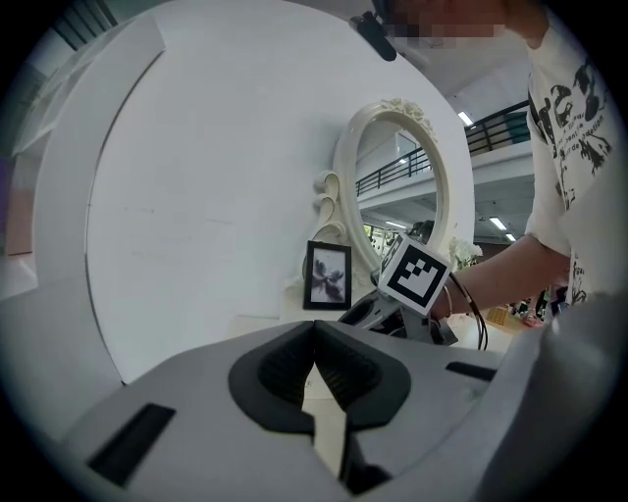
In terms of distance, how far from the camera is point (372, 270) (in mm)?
408

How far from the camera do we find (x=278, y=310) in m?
0.417

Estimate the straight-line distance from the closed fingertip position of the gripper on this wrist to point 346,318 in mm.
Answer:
151

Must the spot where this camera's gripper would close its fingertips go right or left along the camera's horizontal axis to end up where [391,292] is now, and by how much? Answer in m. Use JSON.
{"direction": "right", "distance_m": 0.075}

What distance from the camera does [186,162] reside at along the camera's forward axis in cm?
31.3

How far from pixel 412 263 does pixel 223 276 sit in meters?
0.436

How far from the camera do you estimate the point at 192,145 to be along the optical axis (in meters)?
0.308

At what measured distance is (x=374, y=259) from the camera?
0.404 metres

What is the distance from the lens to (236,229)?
0.376m

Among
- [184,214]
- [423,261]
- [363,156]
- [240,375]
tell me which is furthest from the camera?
[363,156]

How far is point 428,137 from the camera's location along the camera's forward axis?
44.6cm

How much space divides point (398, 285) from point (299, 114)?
1.680ft

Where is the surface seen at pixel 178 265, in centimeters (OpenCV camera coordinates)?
(-39.8, 4.5, 34.2)

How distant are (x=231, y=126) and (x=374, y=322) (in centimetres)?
57.2

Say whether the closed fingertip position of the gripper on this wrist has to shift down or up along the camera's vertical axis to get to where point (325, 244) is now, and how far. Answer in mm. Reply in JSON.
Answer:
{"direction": "up", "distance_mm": 66}

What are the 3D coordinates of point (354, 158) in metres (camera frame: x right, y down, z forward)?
(0.112, -0.253, 0.364)

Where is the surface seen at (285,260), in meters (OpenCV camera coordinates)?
(-0.082, 0.029, 0.410)

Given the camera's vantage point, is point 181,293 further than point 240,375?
Yes

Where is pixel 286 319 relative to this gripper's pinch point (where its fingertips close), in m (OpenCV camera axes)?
(-0.062, 0.079, 0.155)

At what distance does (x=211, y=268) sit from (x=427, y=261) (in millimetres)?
474

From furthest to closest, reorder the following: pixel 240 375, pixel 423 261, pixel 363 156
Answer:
1. pixel 363 156
2. pixel 423 261
3. pixel 240 375

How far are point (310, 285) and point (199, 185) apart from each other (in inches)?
16.04

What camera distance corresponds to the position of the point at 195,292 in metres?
0.361

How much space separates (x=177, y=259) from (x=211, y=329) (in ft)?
0.784

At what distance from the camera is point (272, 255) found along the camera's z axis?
15.84 inches

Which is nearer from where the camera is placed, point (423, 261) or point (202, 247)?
point (423, 261)

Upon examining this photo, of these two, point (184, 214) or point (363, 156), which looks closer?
point (184, 214)
